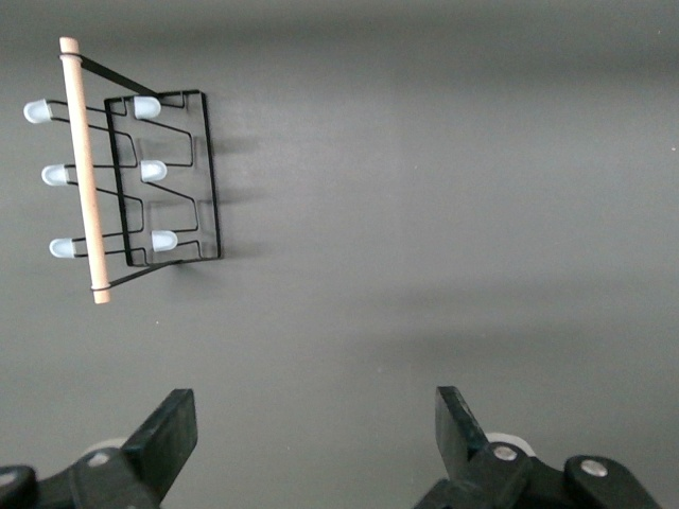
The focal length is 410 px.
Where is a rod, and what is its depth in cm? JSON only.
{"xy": [71, 63], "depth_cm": 37.6}
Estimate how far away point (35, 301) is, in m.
0.59
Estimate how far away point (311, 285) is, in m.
0.58
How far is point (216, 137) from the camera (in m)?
0.56
